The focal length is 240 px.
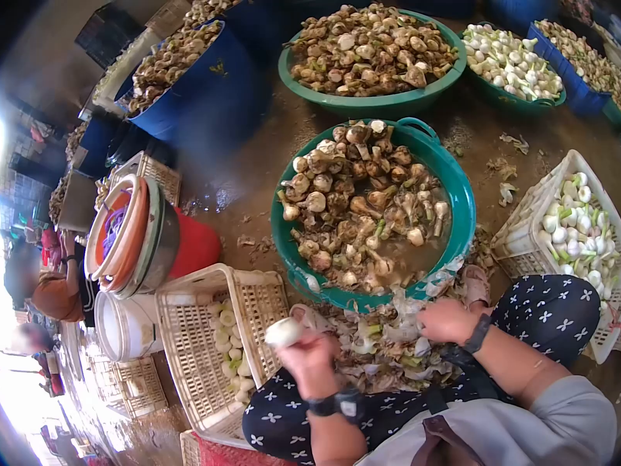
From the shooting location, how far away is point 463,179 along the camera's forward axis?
534 mm

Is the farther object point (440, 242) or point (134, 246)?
point (440, 242)

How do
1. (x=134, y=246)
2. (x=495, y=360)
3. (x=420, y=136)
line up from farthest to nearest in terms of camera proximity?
(x=420, y=136), (x=134, y=246), (x=495, y=360)

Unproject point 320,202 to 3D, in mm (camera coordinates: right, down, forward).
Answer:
(25, -81, 628)

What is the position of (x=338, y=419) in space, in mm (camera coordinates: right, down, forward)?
(38, 293, 287)

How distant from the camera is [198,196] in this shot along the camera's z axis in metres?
1.043

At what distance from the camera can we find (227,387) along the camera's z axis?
752mm

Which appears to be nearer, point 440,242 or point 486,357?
point 486,357

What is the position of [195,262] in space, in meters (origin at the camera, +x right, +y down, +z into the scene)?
(-0.395, 0.099, 0.749)

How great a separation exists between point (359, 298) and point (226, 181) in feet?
2.465

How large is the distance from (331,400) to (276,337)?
0.142 m

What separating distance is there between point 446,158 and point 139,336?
1253 mm

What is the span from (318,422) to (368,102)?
798mm

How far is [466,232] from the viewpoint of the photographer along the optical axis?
52.6 centimetres

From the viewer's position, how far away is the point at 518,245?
439mm

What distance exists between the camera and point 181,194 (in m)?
1.102

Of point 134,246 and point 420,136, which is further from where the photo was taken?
point 420,136

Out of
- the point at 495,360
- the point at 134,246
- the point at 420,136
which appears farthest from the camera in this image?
the point at 420,136

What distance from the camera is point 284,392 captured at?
0.400 m

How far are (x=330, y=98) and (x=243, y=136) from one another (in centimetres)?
50.5

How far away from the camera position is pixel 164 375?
997 millimetres

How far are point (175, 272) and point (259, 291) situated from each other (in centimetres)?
34.8

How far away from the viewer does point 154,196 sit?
21.68 inches
